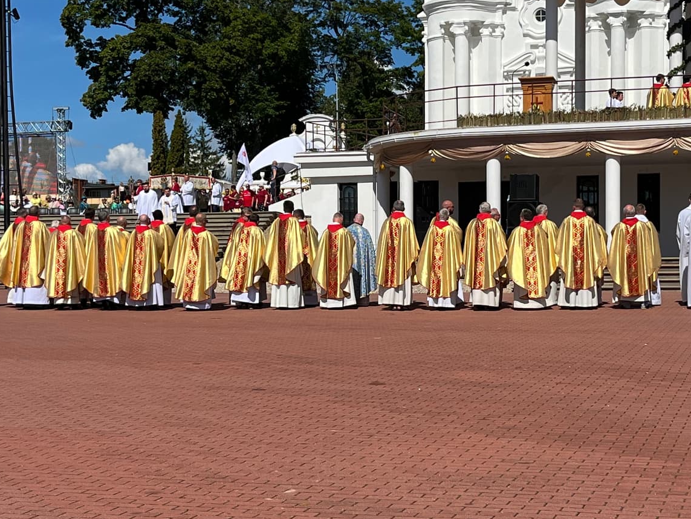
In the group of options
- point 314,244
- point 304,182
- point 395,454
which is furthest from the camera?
point 304,182

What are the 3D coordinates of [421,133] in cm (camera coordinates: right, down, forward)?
(186, -308, 3291)

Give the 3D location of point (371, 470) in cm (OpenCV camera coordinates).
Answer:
(17, 136, 861)

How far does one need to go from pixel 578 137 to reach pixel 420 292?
654 cm

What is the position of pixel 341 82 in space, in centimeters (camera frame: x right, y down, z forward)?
(-22, -963, 7329)

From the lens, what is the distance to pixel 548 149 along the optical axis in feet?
105

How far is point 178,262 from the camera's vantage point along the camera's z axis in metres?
25.1

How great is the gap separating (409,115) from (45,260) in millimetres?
15143

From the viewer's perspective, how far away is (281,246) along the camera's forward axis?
24507 millimetres

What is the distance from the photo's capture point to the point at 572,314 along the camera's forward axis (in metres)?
22.1

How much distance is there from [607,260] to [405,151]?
1180 cm

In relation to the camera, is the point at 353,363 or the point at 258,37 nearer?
the point at 353,363

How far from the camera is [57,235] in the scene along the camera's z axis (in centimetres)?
2585

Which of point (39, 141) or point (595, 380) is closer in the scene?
point (595, 380)

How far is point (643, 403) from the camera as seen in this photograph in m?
11.2

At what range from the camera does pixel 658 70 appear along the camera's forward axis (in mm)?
48893

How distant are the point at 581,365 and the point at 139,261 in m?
13.0

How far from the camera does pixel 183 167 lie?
67.3 meters

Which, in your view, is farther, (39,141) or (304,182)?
(39,141)

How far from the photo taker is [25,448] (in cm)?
960

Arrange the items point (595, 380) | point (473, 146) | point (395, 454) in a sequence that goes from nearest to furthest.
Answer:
point (395, 454), point (595, 380), point (473, 146)

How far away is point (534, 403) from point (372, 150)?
25.2 meters

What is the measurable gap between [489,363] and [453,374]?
3.42 feet
